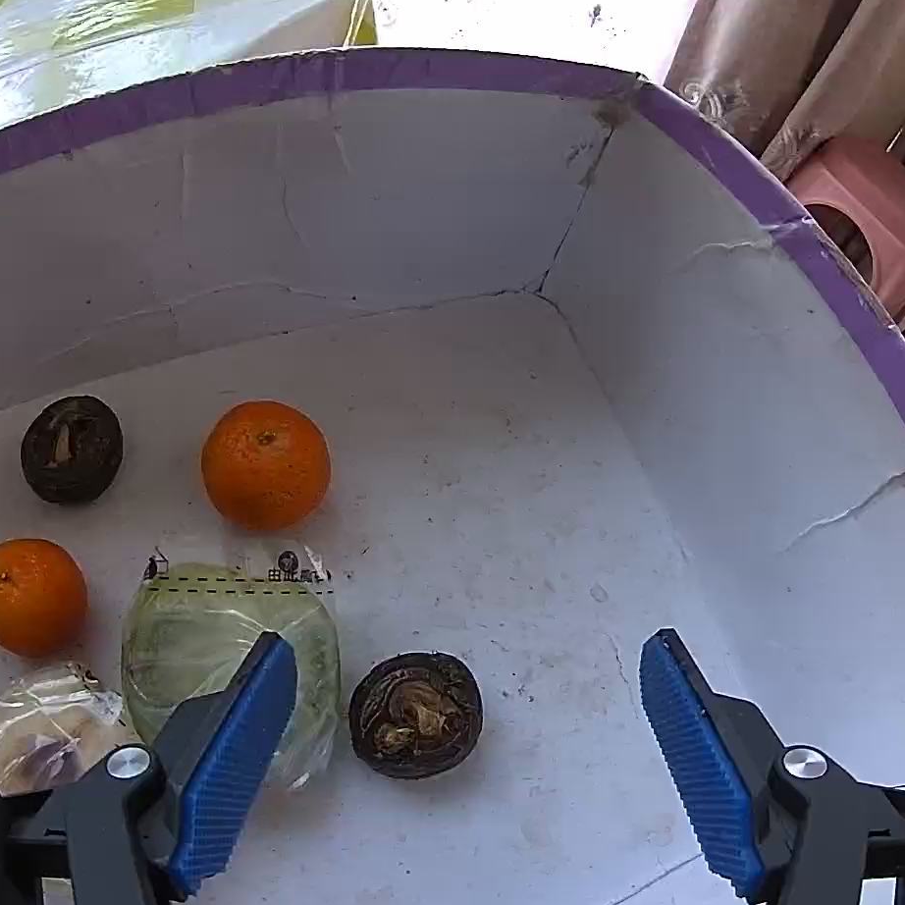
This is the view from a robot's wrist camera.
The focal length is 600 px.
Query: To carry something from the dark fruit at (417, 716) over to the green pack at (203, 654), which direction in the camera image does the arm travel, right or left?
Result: Left.
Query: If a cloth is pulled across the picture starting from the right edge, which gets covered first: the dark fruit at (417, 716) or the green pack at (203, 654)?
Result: The dark fruit.
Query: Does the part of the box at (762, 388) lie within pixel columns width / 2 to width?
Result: Yes.
